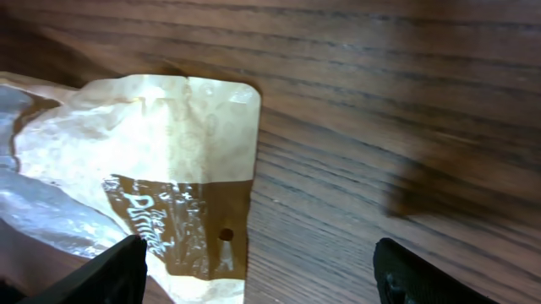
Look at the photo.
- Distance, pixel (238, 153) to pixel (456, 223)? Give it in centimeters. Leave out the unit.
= 8.6
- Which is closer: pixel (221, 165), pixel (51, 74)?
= pixel (221, 165)
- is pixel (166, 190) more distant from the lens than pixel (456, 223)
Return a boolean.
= True
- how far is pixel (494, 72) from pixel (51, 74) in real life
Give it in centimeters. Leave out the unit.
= 20.5
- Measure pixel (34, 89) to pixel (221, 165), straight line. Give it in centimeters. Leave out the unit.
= 10.3
